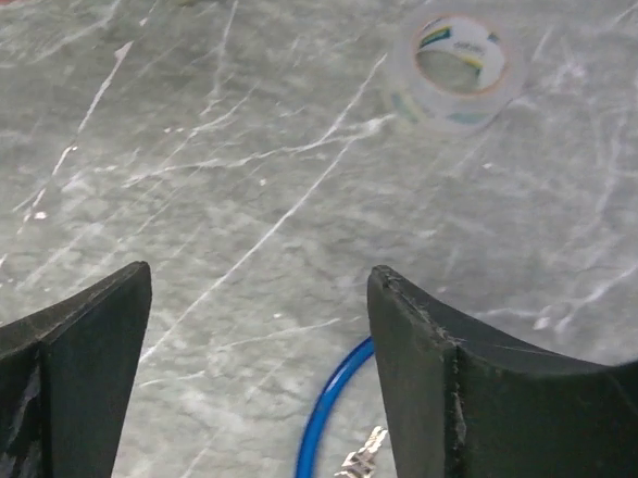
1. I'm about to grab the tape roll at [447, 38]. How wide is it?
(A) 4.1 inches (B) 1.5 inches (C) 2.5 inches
A
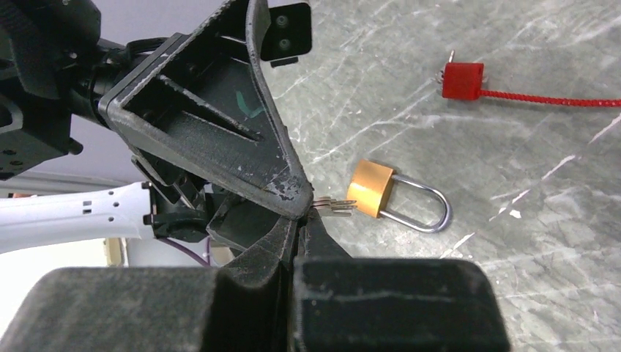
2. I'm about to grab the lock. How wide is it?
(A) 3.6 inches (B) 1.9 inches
B
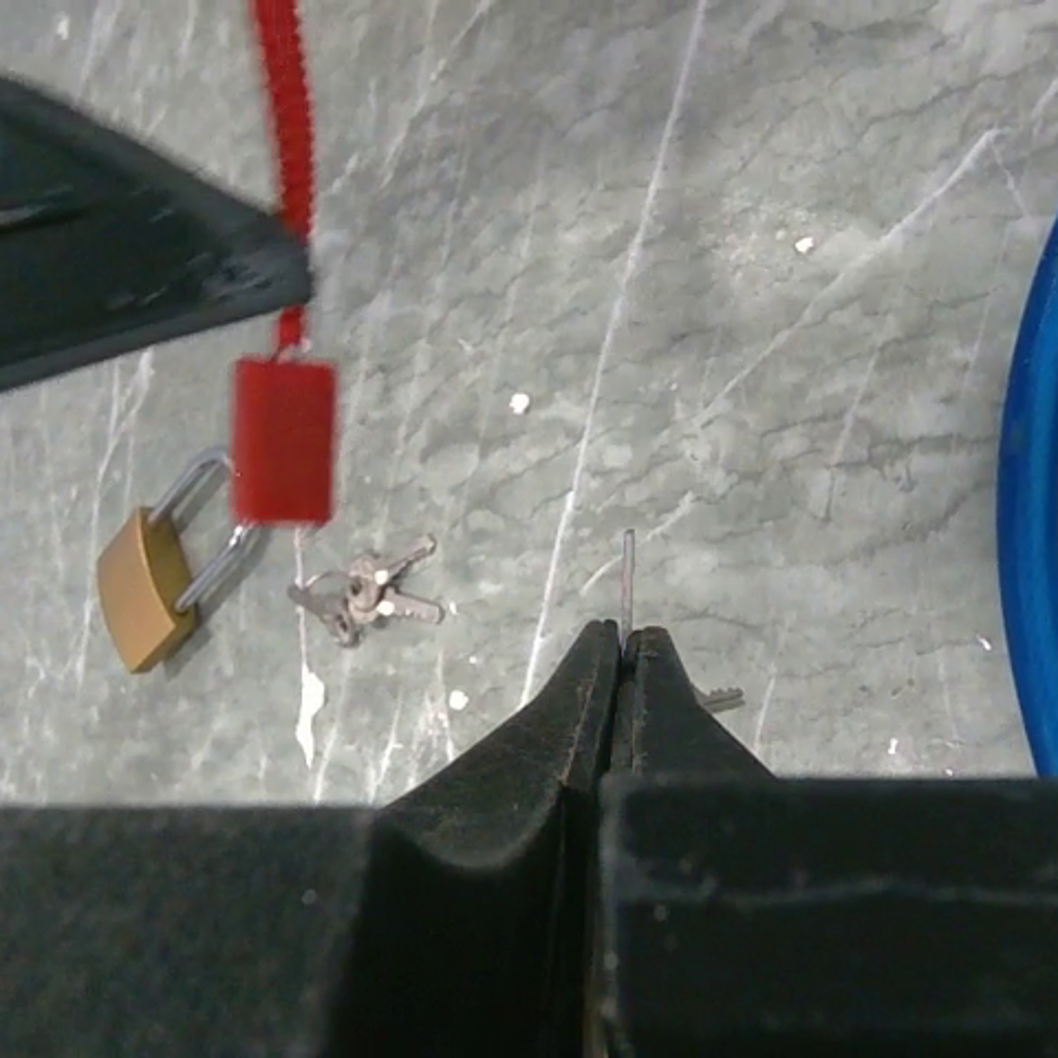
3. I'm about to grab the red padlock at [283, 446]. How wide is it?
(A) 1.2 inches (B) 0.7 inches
B
